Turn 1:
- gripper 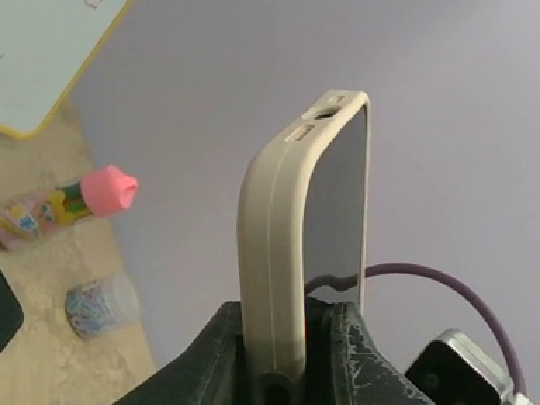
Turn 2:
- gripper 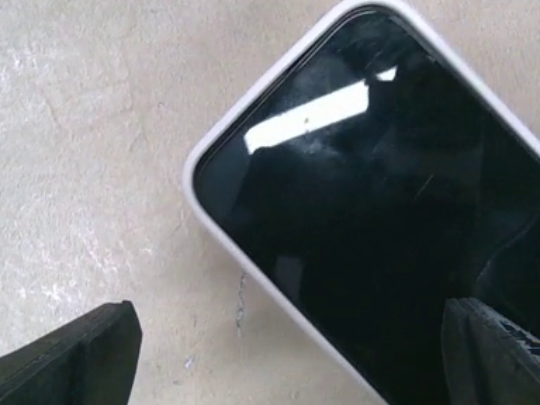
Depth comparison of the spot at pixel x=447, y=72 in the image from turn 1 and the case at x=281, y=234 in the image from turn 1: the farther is the spot at pixel x=447, y=72 in the image from turn 1.
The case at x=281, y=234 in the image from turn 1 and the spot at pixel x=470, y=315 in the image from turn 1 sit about 28.1 in from each other.
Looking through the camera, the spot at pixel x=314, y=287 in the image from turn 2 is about 6.1 in away.
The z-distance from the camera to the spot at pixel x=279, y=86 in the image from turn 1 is 33.3 in.
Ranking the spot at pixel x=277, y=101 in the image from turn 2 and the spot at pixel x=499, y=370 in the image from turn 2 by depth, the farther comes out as the spot at pixel x=277, y=101 in the image from turn 2.
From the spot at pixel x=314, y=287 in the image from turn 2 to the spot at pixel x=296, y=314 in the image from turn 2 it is 0.4 in.
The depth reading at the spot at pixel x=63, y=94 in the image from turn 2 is 8.2 in.
